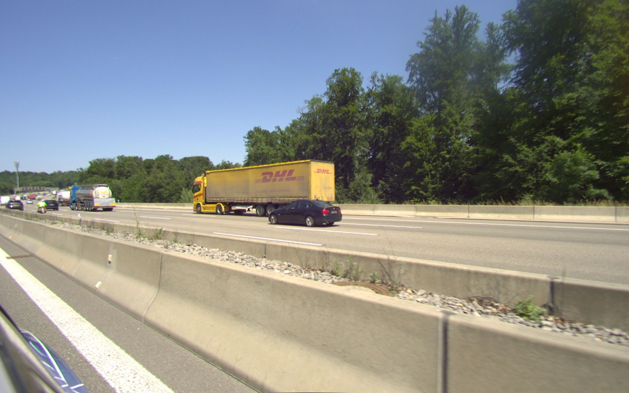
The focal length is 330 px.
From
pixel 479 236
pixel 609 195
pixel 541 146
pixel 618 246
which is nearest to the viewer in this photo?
pixel 618 246

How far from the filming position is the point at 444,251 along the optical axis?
8.92m

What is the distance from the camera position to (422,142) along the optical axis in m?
49.4

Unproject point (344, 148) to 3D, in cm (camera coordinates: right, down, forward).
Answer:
(619, -800, 5731)

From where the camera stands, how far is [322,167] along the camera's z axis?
21.4 metres

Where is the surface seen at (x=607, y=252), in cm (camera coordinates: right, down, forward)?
(767, 143, 840)

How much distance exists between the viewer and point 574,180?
26975mm

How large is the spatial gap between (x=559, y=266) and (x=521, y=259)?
772 mm

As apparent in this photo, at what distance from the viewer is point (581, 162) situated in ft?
87.1

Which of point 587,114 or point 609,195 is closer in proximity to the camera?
point 609,195

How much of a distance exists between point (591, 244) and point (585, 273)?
15.5 ft

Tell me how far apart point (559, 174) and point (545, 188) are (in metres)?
1.56

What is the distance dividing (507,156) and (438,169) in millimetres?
13114

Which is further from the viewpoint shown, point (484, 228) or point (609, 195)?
point (609, 195)

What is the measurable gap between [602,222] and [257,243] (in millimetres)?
17342

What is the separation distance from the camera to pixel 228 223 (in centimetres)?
2041

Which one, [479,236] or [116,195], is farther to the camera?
[116,195]

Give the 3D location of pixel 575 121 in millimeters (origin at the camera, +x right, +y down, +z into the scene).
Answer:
(26889, -7275, 33041)

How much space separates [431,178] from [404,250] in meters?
43.6

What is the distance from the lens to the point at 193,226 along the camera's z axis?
18.8 meters

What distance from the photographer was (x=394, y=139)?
65561 mm

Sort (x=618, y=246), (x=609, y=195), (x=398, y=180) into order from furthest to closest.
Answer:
(x=398, y=180), (x=609, y=195), (x=618, y=246)

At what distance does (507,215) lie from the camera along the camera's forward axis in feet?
64.5
